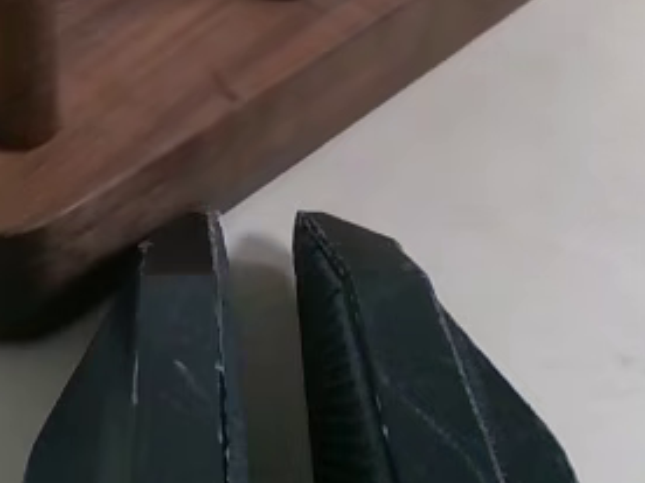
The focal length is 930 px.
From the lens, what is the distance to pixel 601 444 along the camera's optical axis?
0.107 metres

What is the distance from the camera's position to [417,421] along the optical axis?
0.069 metres

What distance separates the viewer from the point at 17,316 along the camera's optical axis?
0.094 m

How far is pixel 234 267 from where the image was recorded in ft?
0.357

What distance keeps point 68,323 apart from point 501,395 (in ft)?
0.159

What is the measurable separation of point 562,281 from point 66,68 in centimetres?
6.6

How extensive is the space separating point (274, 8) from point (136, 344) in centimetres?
5.1

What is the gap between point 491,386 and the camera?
0.240 ft

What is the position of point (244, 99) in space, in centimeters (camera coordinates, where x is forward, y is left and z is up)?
(9.9, 0.9, 1.5)

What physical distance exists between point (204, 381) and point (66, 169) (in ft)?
0.099

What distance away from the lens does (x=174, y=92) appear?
0.097 meters

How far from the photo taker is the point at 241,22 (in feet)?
0.349

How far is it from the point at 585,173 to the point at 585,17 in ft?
0.123

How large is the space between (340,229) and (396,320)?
0.061ft

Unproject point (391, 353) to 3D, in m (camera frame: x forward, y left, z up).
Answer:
(0.073, -0.005, -0.008)

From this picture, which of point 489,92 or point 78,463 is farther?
point 489,92

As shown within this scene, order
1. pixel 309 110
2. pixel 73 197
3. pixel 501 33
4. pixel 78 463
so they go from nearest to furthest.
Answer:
pixel 78 463, pixel 73 197, pixel 309 110, pixel 501 33

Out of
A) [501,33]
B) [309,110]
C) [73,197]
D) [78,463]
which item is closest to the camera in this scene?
[78,463]

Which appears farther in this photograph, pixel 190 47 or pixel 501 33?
pixel 501 33

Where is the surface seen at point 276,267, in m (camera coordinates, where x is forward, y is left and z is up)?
(0.110, 0.006, -0.003)

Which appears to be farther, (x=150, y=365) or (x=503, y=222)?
(x=503, y=222)

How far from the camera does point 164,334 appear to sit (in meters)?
0.075

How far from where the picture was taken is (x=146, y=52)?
0.101 metres
